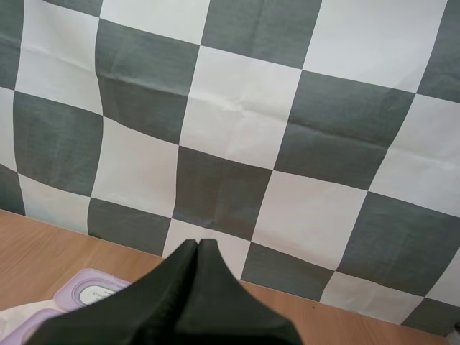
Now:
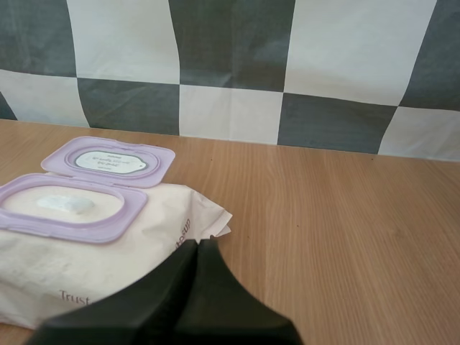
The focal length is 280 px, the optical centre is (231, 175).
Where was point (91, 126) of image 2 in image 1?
[90, 234]
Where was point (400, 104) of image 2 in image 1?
[337, 270]
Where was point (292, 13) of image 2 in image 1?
[264, 194]
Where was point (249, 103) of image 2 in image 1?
[223, 243]
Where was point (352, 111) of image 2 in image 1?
[301, 266]
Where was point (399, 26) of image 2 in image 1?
[336, 219]
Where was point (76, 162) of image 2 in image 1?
[80, 296]
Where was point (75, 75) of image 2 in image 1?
[89, 195]
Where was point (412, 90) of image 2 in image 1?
[345, 262]
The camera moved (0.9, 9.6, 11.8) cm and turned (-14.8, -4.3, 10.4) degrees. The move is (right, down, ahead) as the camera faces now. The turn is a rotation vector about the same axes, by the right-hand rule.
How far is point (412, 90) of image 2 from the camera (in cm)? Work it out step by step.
Match in image 1: (345, 262)
Lens distortion: small
With the camera's turn undone = (345, 262) rotated by (14.8, 4.3, -10.4) degrees = (373, 166)
Disparity in y = 166 - 90 = 76 px
Pixels from centre = 166 - 175 = -9 px
Depth = (focal length × move down - pixels from centre × move ahead) / disparity = (280 × 9.6 - (-9) × 11.8) / 76 = (2688 - (-106.2)) / 76 = 2794.2 / 76 = 36.8 cm
